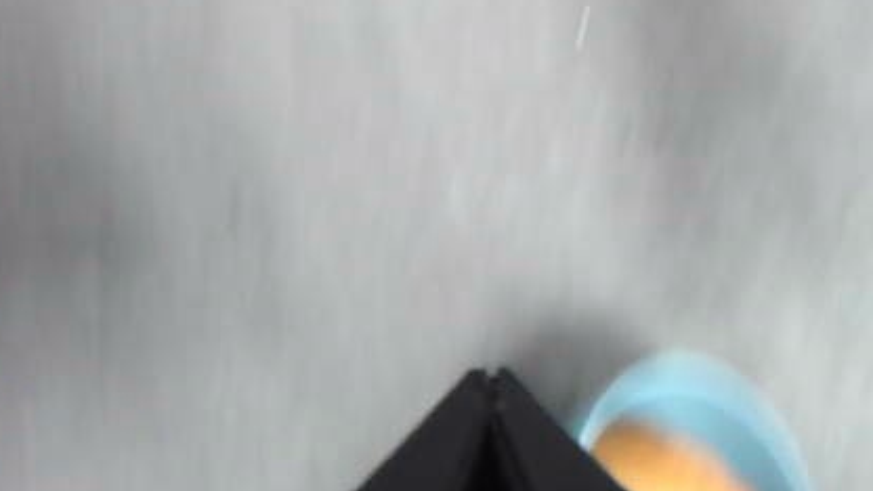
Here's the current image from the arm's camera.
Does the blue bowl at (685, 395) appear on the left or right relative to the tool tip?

Should be right.

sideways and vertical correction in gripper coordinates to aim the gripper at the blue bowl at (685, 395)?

The gripper should go 72 mm to the right and 117 mm down.

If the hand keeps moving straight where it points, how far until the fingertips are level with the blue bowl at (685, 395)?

Roughly 201 mm ahead of the tips.

